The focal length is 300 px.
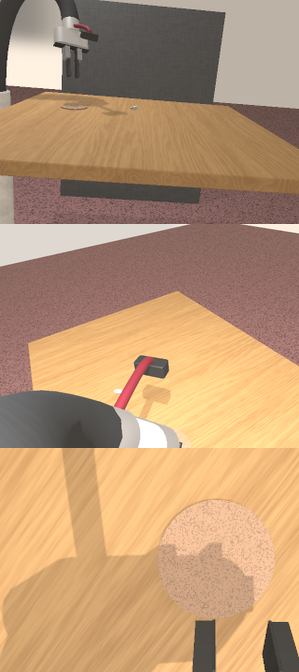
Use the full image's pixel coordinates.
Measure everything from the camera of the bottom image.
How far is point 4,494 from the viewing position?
0.231 meters

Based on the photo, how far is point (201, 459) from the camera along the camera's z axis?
22.0 cm

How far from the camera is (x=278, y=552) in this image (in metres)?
0.220

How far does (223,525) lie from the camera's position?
21.8cm

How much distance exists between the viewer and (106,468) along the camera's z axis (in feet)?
0.738

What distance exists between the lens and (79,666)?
0.777 ft

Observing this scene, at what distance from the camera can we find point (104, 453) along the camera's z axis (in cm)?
22.4
